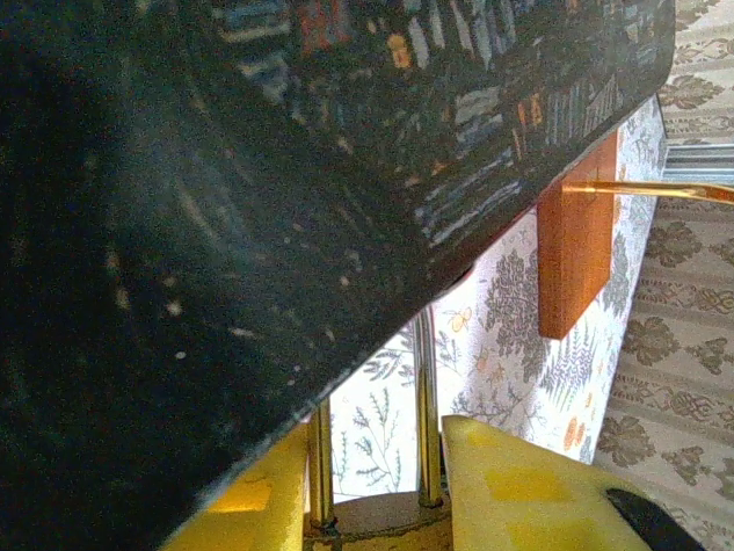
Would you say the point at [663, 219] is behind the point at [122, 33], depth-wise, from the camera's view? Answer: Yes
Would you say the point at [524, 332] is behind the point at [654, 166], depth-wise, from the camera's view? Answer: No
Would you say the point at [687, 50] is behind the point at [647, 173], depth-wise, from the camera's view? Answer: No
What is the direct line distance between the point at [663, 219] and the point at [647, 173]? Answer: 147 mm
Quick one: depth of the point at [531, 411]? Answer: 375 mm
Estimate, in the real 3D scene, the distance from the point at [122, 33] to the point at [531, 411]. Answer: 395 mm
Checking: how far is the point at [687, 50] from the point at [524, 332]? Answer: 374 mm
